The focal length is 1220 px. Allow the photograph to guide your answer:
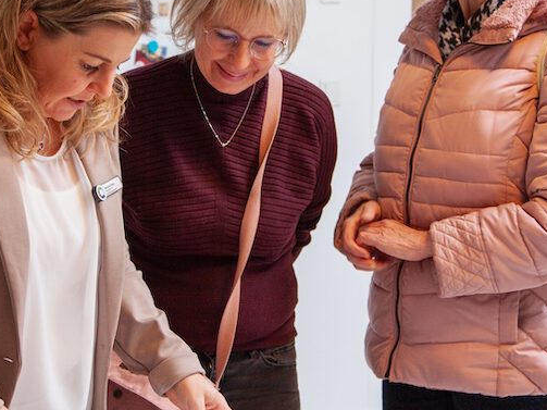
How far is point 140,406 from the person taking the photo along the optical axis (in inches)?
81.3

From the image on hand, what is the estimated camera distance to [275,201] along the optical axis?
231 cm

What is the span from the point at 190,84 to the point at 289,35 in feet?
0.74

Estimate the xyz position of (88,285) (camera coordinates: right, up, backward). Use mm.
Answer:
(-267, -116, -1766)

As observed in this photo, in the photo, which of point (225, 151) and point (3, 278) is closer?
point (3, 278)

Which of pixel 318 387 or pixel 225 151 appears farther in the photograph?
pixel 318 387

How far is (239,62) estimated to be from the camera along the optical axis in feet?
7.04

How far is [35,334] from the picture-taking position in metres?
1.69

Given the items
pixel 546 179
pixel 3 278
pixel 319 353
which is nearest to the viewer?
pixel 3 278

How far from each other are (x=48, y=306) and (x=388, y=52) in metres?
2.59

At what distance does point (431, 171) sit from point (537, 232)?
25 centimetres

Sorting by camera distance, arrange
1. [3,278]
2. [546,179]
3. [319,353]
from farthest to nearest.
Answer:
[319,353], [546,179], [3,278]

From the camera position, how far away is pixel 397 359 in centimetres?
228

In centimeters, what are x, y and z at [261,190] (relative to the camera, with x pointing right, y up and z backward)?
(-2, 3, -230)

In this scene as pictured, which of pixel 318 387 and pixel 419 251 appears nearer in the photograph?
pixel 419 251

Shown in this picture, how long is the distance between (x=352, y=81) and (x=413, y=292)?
1.89 metres

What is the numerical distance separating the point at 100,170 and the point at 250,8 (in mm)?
474

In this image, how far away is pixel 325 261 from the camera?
411 centimetres

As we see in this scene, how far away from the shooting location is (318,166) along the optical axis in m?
2.40

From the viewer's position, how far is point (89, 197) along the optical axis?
1.78 meters

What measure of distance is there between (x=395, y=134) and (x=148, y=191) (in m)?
0.47

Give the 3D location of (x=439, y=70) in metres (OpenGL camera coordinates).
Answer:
(0.31, 0.25, -2.25)

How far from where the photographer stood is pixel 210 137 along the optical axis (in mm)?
2258
